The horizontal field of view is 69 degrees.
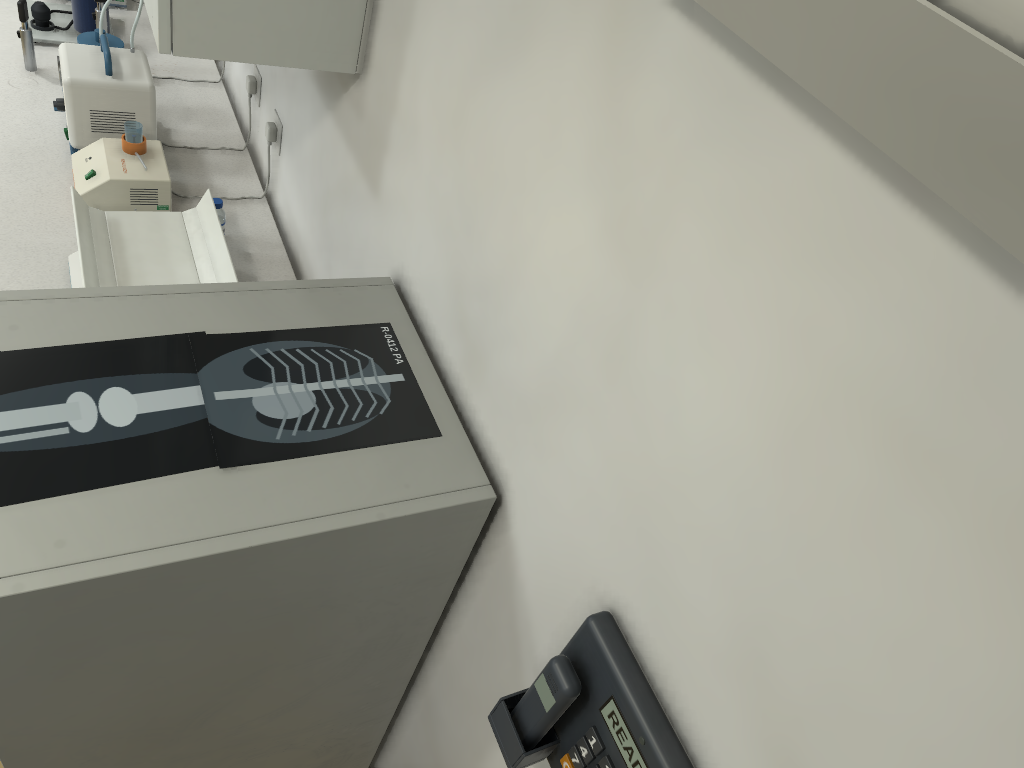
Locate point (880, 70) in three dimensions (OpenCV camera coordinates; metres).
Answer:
(0.165, -0.140, 0.336)

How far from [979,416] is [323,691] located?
113.4 centimetres

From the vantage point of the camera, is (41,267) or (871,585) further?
(41,267)

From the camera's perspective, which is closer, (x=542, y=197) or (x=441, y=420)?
(x=542, y=197)

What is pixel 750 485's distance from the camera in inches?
25.09

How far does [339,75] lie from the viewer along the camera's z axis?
4.740 ft

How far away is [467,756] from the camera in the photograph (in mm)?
1242

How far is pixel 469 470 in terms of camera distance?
3.413 feet

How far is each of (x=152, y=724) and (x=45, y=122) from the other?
163.2 cm

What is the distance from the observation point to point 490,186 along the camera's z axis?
3.198ft

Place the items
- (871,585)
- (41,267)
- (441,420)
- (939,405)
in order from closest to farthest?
1. (939,405)
2. (871,585)
3. (441,420)
4. (41,267)

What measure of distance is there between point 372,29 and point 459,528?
0.85 metres

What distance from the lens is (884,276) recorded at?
512 mm

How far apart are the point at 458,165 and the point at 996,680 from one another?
33.30 inches

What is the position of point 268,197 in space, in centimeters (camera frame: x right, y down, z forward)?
(-66.8, -51.2, 206.2)

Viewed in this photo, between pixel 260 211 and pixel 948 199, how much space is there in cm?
188.7

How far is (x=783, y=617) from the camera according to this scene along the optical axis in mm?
621

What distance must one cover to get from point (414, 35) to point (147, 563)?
82.3 cm

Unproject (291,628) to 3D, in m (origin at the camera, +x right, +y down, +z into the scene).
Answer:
(-0.310, 0.344, 1.058)

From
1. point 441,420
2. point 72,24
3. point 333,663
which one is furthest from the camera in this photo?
point 72,24

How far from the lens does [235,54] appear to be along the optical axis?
122.5 centimetres

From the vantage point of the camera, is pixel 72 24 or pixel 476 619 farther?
pixel 72 24

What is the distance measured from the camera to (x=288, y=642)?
1.09 m
